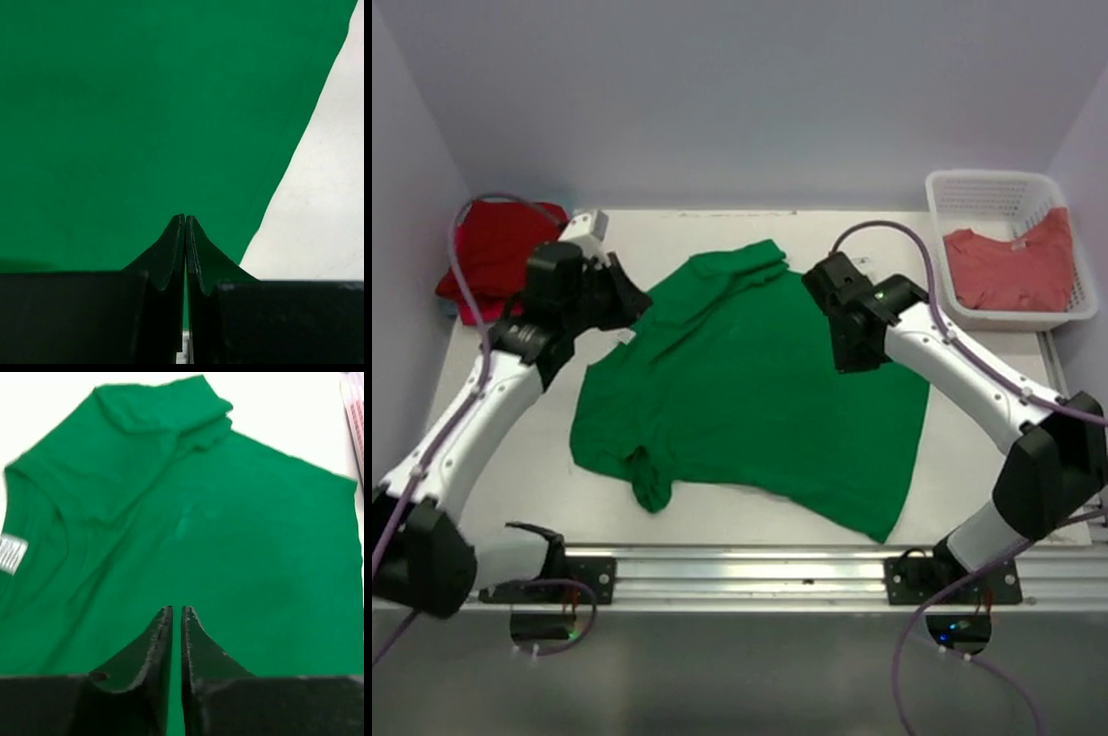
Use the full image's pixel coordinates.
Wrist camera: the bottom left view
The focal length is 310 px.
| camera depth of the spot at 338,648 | 48.6 cm. |
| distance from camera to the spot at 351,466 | 58.9 cm. |
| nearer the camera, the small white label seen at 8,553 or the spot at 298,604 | The small white label seen at 8,553. |
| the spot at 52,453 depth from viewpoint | 34.2 cm. |
